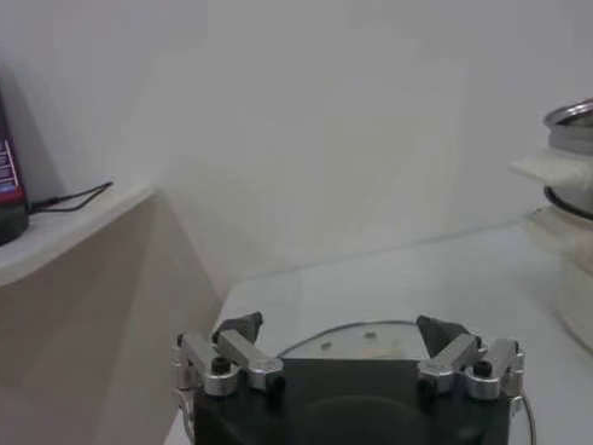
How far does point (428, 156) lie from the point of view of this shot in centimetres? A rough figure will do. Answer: Approximately 64 cm.
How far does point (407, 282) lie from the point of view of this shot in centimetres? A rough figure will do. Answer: Approximately 58 cm.
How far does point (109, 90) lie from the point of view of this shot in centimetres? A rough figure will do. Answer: Approximately 65 cm.
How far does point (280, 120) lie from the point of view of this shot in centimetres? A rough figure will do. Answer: Approximately 64 cm.
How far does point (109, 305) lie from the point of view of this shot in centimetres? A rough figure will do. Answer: Approximately 78 cm.
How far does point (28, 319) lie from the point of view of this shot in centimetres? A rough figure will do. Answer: Approximately 81 cm.
